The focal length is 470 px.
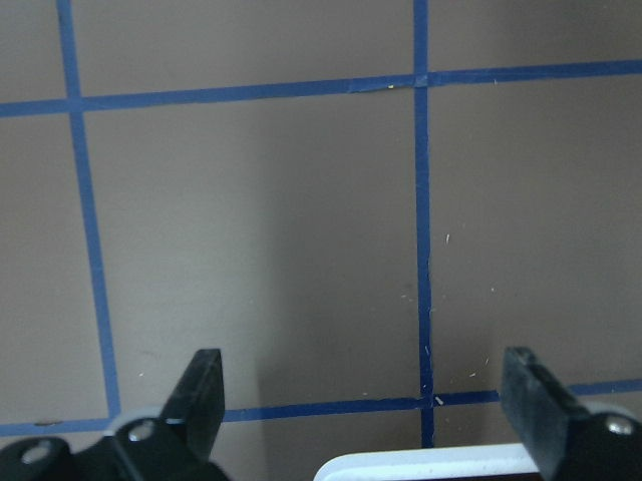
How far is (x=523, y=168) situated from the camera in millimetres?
336

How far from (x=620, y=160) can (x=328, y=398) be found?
10.87 inches

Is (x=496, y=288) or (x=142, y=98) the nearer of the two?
(x=142, y=98)

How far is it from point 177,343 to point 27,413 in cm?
13.1

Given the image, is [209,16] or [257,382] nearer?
[209,16]

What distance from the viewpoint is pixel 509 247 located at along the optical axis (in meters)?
0.343

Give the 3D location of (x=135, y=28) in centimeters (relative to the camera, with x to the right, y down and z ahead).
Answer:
(-13.2, -14.5, 31.9)

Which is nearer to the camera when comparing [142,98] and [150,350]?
[142,98]

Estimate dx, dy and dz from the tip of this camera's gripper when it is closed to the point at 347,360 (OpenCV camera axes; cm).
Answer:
(0.3, 5.3, 19.6)

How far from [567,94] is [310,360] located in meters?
0.267

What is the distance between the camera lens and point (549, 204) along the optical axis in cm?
33.9

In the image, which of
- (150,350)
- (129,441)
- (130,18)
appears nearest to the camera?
(129,441)

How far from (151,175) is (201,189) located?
36mm

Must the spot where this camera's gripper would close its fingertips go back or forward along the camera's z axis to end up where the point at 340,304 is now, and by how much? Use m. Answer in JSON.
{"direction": "forward", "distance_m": 0.190}

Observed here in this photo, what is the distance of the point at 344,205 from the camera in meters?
0.339

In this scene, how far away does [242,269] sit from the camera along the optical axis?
345mm

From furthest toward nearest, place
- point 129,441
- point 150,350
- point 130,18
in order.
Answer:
point 150,350 → point 130,18 → point 129,441

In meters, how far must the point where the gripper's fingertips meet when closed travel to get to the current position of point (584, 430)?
0.075

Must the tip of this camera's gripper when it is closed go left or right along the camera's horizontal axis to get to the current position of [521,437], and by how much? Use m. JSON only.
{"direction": "right", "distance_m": 0.042}

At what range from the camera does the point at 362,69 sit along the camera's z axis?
12.78 inches

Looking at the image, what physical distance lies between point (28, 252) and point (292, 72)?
23.2 centimetres

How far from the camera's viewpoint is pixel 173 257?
0.343m

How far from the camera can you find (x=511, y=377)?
0.136 m

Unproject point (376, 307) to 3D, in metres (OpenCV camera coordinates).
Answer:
(0.036, 0.050, 0.349)

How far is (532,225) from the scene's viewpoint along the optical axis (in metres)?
0.341

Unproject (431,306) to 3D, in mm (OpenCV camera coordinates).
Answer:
(77, 50, 349)

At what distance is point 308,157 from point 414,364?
0.174m
